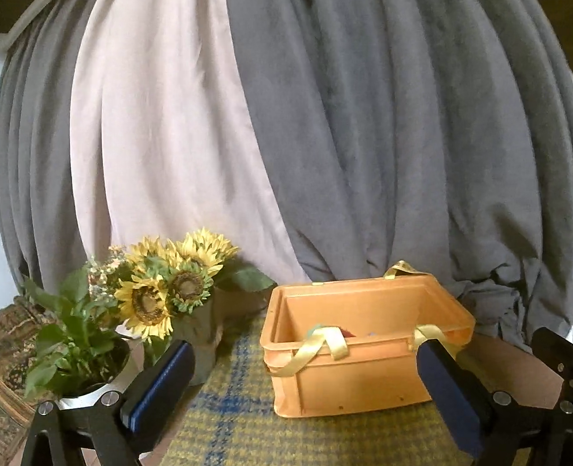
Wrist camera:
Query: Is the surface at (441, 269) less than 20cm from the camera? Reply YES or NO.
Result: NO
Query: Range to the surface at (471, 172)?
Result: I'd estimate 42cm.
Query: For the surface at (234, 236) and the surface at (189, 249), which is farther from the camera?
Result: The surface at (234, 236), it's more distant.
